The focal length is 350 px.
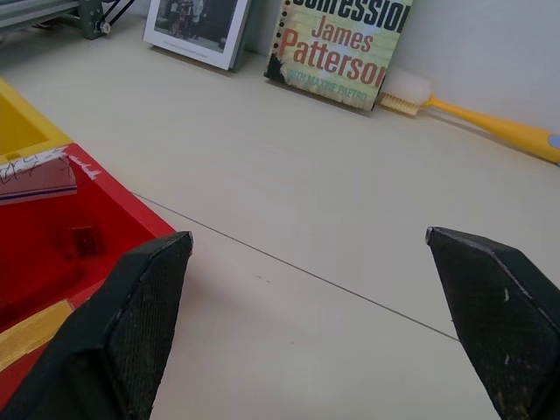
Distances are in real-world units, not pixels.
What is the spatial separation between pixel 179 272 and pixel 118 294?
2.8 cm

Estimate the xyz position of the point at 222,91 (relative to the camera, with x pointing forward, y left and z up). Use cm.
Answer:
(48.9, 7.4, 16.8)

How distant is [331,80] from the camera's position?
1.613 feet

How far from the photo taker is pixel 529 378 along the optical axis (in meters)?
0.062

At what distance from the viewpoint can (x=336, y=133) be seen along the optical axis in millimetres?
452

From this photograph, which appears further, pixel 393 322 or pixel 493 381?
pixel 393 322

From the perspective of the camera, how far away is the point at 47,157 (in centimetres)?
20.3

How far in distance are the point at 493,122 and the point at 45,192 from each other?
0.560 meters

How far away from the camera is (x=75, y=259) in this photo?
0.234m

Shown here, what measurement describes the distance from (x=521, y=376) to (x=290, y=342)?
17.8 cm

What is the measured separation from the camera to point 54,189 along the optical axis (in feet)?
0.701

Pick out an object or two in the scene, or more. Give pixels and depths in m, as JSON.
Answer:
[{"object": "yellow-handled brush", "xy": [472, 113], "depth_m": 0.514}, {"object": "red bin", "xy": [104, 210], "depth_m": 0.204}]

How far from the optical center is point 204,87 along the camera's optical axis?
487 mm

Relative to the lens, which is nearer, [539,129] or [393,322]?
[393,322]

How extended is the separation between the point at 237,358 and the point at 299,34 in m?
0.437

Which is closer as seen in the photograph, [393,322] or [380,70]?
[393,322]

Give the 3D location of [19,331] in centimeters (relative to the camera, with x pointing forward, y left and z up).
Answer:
(12.9, 9.7, -4.6)

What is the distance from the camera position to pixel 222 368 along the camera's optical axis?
0.689ft
